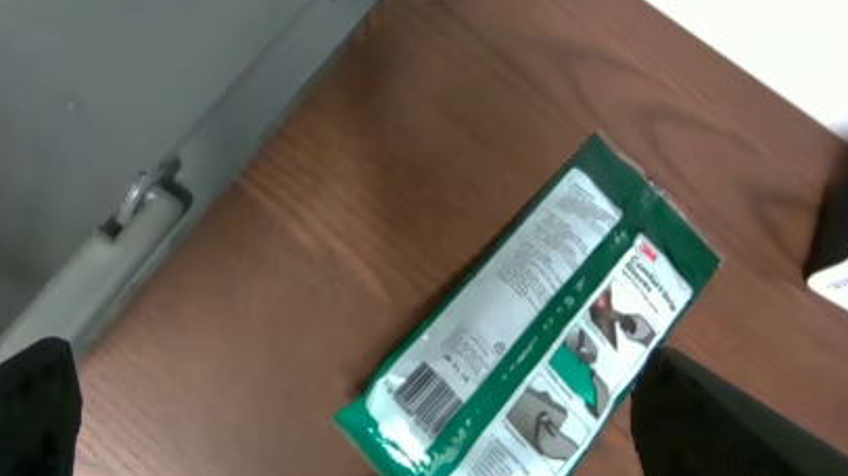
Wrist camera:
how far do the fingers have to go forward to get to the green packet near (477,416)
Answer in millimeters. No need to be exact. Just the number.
235
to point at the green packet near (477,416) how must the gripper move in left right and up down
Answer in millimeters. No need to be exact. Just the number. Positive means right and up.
(71, -267)
